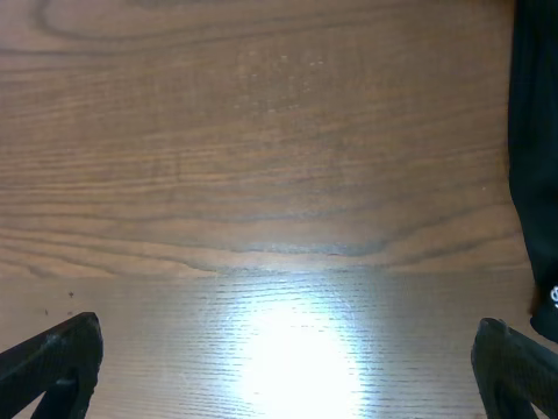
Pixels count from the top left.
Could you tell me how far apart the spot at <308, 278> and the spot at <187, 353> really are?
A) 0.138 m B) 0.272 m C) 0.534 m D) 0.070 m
A
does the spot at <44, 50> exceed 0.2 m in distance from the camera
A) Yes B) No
A
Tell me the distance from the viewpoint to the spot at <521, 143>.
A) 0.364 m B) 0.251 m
B
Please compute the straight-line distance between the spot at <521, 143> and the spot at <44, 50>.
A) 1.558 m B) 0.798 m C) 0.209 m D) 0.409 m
D
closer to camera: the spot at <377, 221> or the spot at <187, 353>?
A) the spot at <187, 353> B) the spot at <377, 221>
B
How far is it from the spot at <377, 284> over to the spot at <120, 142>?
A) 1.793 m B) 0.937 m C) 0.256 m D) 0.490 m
C
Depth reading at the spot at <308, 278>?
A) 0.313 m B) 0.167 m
A
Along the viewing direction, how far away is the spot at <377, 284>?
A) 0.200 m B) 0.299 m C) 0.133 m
B
